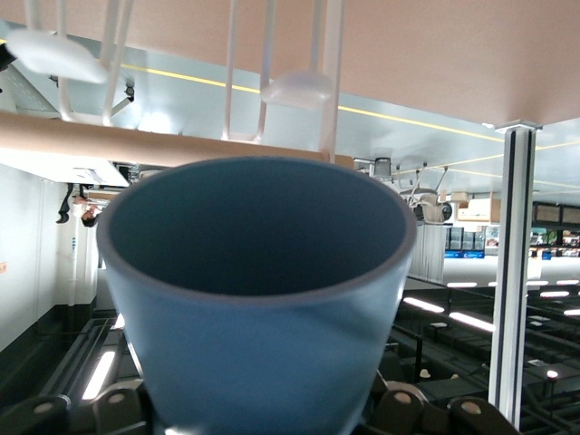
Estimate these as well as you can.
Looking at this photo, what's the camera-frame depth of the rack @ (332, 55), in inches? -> 7.2 in
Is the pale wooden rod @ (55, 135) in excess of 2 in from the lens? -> Yep
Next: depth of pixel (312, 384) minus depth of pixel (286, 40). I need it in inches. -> -11.5 in
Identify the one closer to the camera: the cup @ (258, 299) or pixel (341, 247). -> The cup @ (258, 299)
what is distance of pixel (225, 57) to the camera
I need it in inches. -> 16.1 in
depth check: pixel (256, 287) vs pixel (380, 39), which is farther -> Pixel (380, 39)
